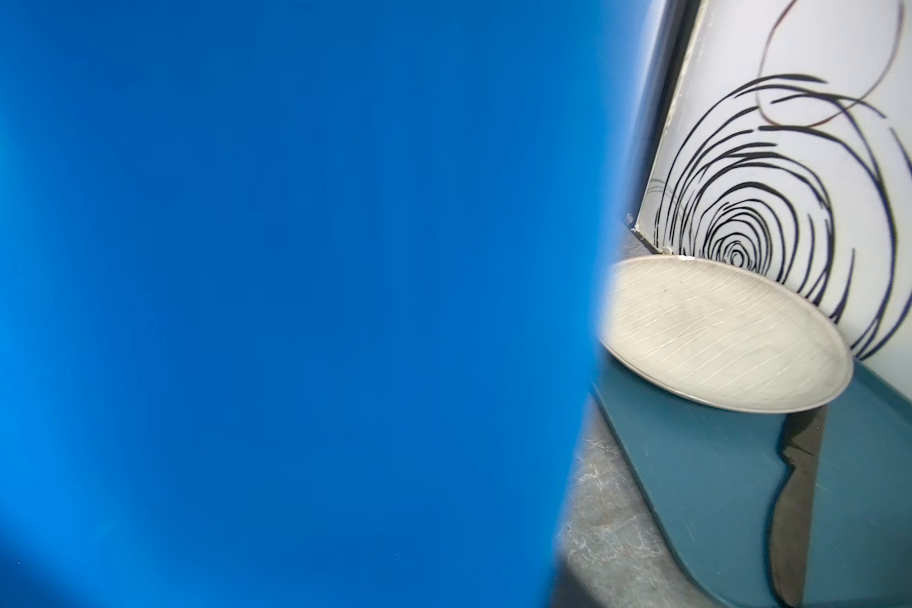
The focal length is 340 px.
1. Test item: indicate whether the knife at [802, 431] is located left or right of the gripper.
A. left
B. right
B.
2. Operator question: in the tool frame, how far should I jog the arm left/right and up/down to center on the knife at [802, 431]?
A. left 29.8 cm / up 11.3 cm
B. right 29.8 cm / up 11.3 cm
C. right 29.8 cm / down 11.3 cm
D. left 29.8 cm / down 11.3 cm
C.
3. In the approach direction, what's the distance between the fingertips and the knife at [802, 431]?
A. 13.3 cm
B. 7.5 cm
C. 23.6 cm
A.
